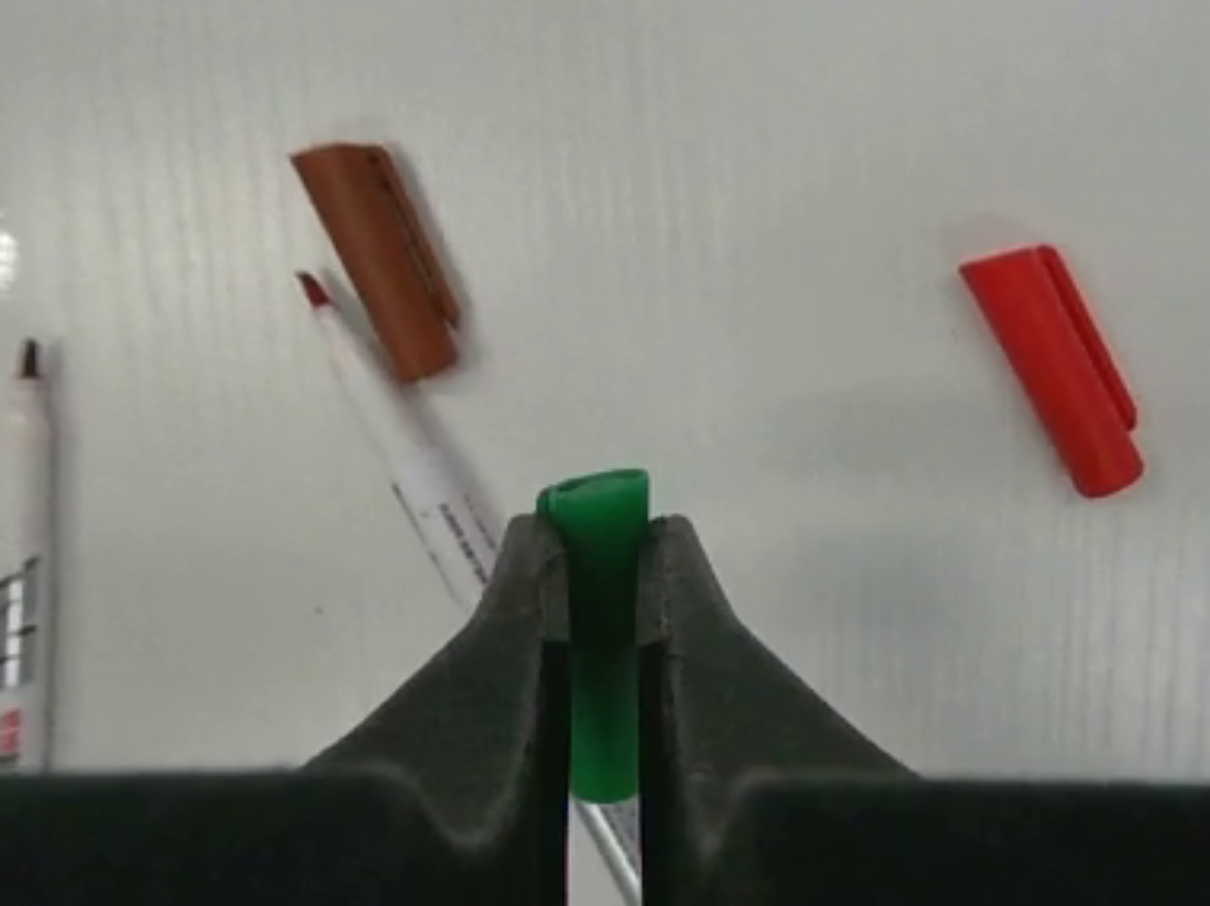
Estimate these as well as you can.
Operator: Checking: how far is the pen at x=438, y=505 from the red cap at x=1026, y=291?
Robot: 10.0 centimeters.
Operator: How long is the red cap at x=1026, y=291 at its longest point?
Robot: 3.9 centimeters.
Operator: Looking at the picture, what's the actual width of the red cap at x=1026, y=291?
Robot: 1.3 centimeters.
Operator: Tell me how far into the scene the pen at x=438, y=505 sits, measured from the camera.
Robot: 21.0 centimeters.
